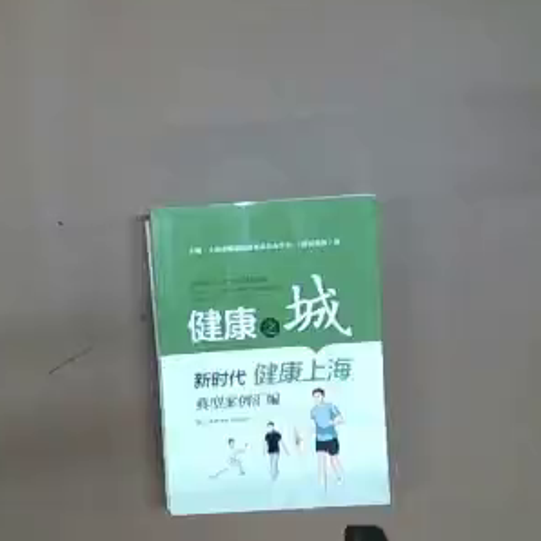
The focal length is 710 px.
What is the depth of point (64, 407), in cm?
58.2
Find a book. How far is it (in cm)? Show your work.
Location: (265, 289)
Endpoints: (261, 203), (279, 509)
Span in pixels = √((279 - 261)² + (509 - 203)²) = 307 px
Physical span ≈ 23.9 cm
Depth = focal length × physical span / span in pixels = 710 × 23.9 / 307 = 55.3 cm
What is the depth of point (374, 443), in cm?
54.9
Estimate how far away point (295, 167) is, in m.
0.576
